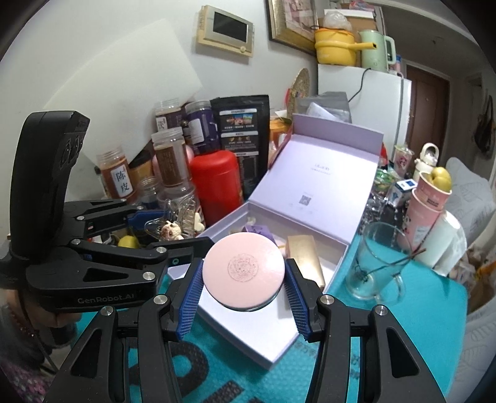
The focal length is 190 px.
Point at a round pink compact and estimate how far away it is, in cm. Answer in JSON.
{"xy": [243, 267], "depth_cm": 10.7}
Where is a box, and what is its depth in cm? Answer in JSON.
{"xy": [303, 196], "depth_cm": 35.4}
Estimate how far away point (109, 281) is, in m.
0.07
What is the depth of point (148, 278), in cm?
8.8
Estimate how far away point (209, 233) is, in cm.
34.0
